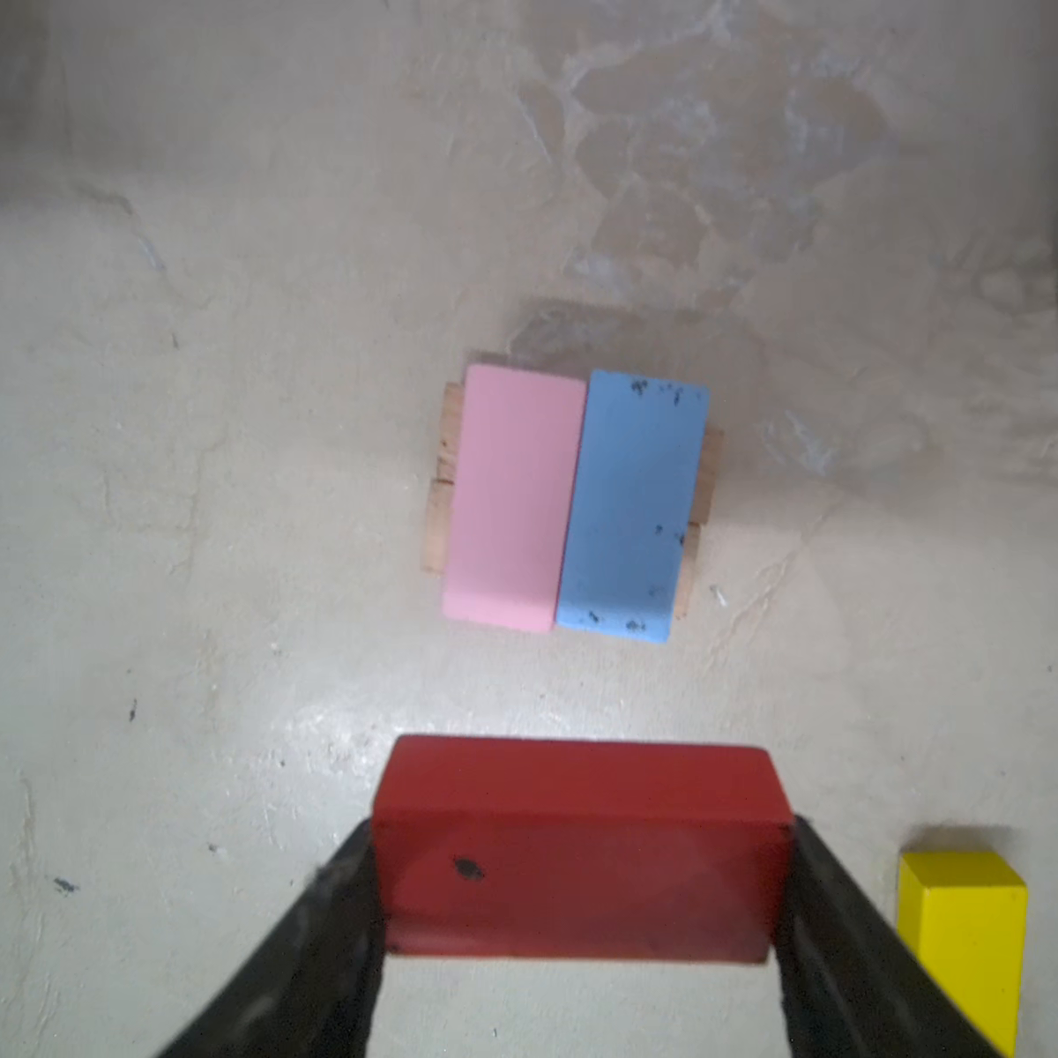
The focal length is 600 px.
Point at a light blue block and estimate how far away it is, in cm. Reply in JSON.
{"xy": [631, 503], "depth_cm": 14.6}
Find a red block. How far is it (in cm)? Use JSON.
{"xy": [581, 852], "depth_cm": 8.5}
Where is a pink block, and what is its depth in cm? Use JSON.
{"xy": [512, 495], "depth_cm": 14.7}
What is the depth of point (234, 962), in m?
0.202
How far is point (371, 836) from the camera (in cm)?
8.7
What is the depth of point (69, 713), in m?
0.192
